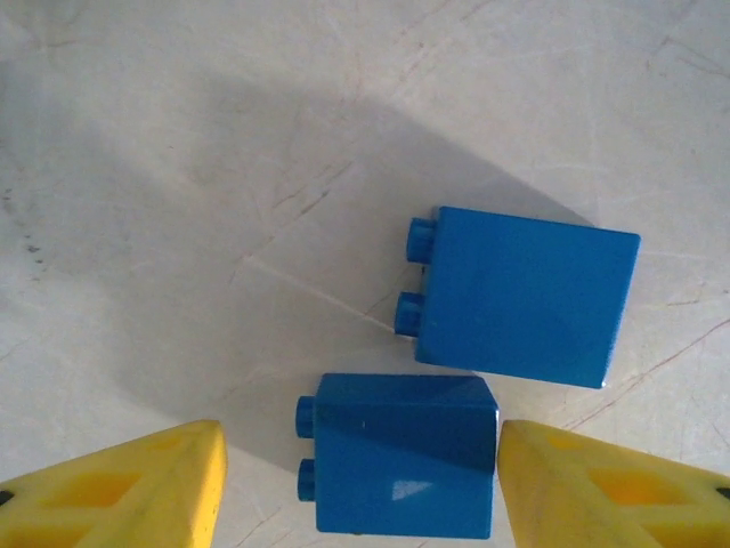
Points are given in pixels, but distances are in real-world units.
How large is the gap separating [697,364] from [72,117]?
0.507ft

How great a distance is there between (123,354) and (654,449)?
5.17 inches

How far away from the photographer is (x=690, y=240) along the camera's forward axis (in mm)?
98

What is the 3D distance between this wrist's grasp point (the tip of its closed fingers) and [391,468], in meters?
0.009

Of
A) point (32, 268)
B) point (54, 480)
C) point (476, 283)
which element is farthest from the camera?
point (32, 268)

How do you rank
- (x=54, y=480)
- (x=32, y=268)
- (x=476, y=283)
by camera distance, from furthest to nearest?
1. (x=32, y=268)
2. (x=476, y=283)
3. (x=54, y=480)

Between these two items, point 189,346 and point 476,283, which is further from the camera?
point 189,346

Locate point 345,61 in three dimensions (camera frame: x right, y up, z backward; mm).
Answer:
(-3, 46, -96)

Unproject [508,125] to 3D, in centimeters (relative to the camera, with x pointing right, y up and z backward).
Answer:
(3.2, 3.2, -9.6)

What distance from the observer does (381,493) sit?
0.315ft

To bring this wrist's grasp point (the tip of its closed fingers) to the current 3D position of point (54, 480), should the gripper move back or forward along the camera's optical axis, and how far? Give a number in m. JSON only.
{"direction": "back", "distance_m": 0.027}

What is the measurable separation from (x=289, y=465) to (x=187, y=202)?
6.9 centimetres

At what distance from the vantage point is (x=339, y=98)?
0.319 ft

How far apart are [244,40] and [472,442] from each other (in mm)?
98

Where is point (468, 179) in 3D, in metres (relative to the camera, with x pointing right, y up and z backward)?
(0.024, 0.021, -0.098)

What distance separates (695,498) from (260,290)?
0.284 feet

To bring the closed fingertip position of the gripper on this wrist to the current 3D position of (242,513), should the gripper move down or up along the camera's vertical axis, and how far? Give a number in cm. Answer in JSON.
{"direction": "down", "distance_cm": 2.7}

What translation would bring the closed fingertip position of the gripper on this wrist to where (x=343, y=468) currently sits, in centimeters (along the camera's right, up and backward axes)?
(-0.4, -0.6, -0.3)

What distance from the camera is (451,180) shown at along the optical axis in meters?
0.099

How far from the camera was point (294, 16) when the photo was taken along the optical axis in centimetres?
9.5

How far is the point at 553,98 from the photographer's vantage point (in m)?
0.094

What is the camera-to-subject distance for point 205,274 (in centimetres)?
10.6

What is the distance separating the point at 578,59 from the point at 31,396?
0.153m

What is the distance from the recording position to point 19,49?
0.100 metres

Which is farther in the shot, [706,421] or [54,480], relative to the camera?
[706,421]

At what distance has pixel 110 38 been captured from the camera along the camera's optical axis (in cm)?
9.8
